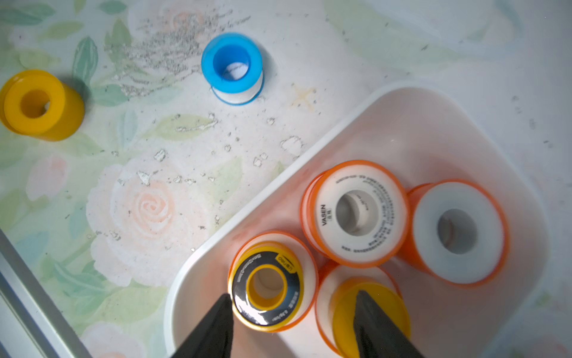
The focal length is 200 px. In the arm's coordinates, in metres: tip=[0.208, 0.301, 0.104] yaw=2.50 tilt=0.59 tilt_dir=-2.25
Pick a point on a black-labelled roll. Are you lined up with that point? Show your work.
Black-labelled roll: pixel (266, 282)
Where the gripper would land: (287, 271)
Gap right in the image: about -0.016 m
Gap up in the image: about -0.011 m
Image right, in the arm's axes = (cos(yaw), sin(yaw)) = (cos(2.50), sin(2.50)) = (-0.801, 0.598)
Image up, in the arm's axes = (-sin(yaw), cos(yaw)) = (-0.598, -0.801)
Move = gap right * image right + gap up * image up = -0.016 * (-0.801, 0.598) + (-0.011) * (-0.598, -0.801) = (0.019, -0.001) m
Target = tip + move = (0.208, 0.301) + (0.019, -0.001) = (0.227, 0.300) m
Distance to move = sqrt(0.019^2 + (-0.001)^2) = 0.019 m
Lined up (within 0.02 m)? 0.019 < 0.02, so yes
